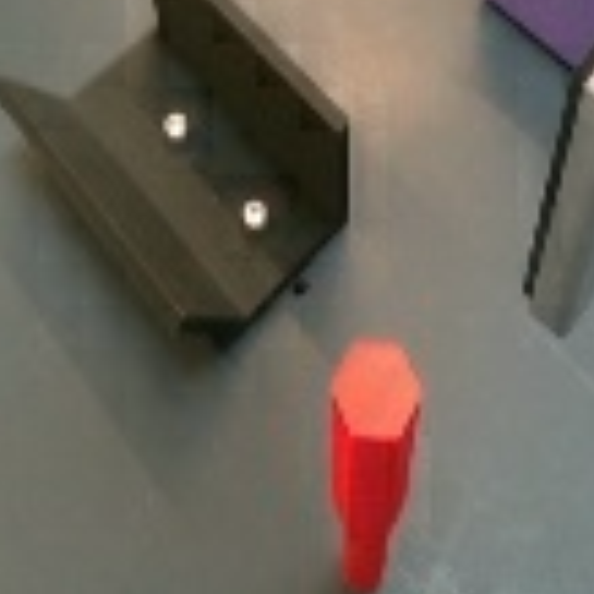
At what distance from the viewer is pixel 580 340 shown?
0.330 m

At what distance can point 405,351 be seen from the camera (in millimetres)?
331

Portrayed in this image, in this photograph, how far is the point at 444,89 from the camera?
38.4cm

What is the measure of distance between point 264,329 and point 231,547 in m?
0.067

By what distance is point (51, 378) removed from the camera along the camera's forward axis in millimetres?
331

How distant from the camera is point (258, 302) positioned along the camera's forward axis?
1.096 ft

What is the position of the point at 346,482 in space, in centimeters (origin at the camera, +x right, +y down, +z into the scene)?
(1.3, 3.7, 22.7)

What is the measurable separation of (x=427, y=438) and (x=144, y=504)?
105mm

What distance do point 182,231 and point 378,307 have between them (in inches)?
3.27

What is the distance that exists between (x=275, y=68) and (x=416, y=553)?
145 mm

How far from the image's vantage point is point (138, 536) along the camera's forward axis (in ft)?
0.999

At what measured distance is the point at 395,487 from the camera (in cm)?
23.0

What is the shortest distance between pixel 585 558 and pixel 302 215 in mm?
147

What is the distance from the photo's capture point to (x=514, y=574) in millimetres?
294

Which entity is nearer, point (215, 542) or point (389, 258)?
point (215, 542)

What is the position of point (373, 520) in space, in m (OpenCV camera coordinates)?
(0.022, 0.047, 0.238)

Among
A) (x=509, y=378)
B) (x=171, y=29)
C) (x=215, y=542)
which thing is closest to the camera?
(x=215, y=542)

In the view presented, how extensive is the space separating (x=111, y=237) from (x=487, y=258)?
150 millimetres

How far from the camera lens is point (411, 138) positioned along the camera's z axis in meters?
0.373

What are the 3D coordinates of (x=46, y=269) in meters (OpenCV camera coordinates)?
(-0.102, -0.009, 0.351)

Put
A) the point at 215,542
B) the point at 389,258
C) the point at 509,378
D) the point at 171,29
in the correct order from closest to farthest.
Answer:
the point at 215,542 < the point at 509,378 < the point at 389,258 < the point at 171,29

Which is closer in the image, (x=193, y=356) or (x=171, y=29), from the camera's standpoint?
(x=193, y=356)

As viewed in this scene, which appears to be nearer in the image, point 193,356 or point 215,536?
point 215,536
